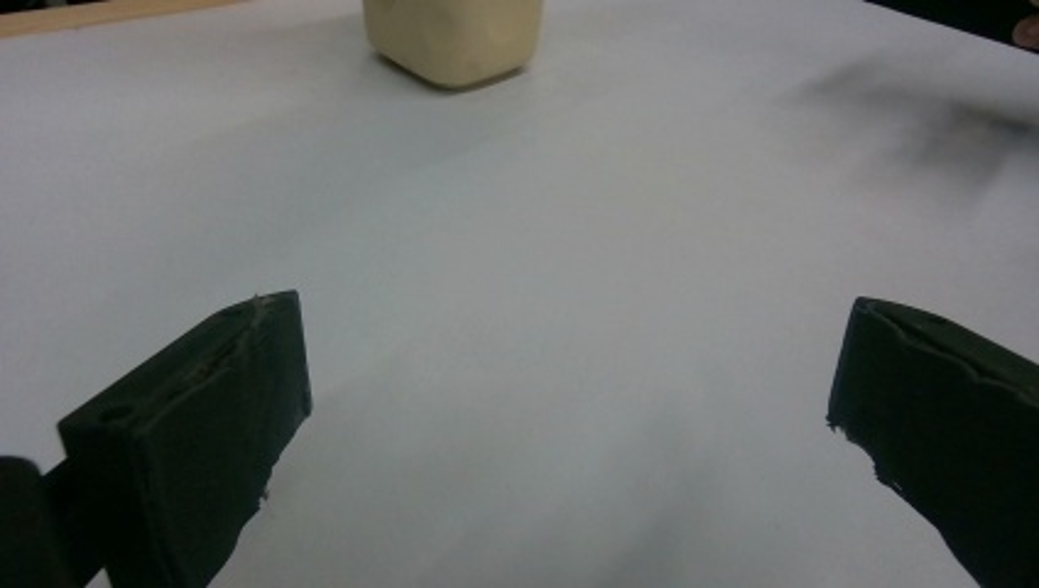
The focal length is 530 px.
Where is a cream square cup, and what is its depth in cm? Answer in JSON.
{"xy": [459, 42], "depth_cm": 27.2}
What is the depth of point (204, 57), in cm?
29.3
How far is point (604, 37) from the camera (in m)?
0.381
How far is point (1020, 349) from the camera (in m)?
0.203
